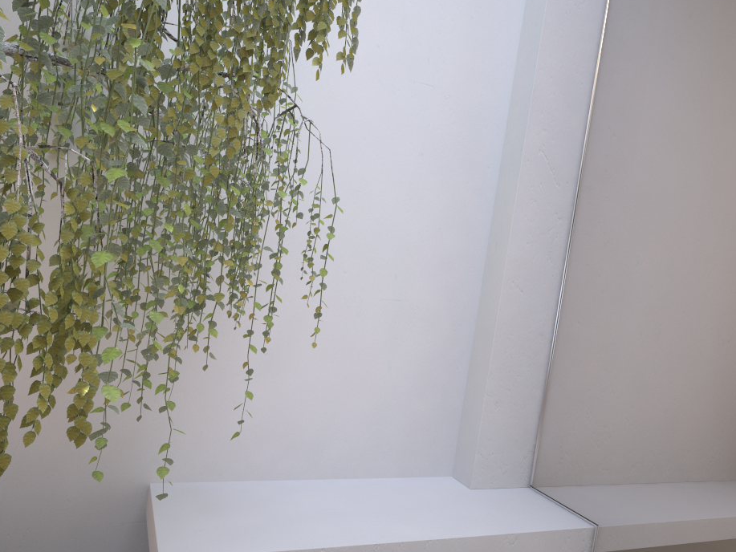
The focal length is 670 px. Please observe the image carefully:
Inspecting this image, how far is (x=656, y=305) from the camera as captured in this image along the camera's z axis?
224cm

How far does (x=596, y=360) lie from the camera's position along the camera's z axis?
252cm

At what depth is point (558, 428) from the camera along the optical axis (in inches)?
106

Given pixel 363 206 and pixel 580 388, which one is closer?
pixel 580 388

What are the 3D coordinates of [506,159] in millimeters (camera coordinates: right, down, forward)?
(570, -504, 2894)

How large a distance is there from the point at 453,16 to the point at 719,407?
6.23 ft

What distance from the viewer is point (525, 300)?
2.79 metres

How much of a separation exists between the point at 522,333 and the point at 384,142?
0.96 metres

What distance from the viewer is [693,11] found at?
7.55ft

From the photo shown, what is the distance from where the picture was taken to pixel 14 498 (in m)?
2.47

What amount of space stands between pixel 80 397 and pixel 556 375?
1.98 m

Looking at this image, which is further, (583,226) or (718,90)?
(583,226)

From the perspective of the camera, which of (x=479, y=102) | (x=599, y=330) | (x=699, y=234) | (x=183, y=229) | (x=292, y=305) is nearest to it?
(x=183, y=229)

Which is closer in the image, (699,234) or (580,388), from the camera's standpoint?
(699,234)

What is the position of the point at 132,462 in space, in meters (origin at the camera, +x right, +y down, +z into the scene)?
(-0.78, 0.65, 2.56)

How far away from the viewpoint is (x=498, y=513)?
97.0 inches

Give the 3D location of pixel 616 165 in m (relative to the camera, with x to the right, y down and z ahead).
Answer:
(0.96, -0.45, 2.60)

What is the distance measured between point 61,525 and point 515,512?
5.04 ft

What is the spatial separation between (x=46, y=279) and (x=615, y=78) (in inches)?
84.8

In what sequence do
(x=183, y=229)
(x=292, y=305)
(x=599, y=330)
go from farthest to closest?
1. (x=292, y=305)
2. (x=599, y=330)
3. (x=183, y=229)

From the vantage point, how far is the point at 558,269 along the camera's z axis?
2.83 meters

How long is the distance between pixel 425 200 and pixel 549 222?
20.7 inches

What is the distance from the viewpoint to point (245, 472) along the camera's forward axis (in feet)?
8.77
